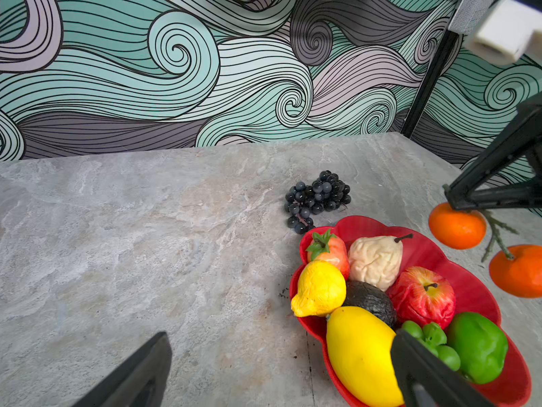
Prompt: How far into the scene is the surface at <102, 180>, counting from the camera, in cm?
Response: 44.8

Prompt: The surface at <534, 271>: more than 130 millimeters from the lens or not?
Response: yes

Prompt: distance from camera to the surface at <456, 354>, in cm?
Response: 20.4

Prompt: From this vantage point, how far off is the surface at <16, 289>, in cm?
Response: 28.5

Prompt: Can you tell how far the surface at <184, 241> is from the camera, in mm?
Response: 359

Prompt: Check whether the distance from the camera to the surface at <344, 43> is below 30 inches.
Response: yes

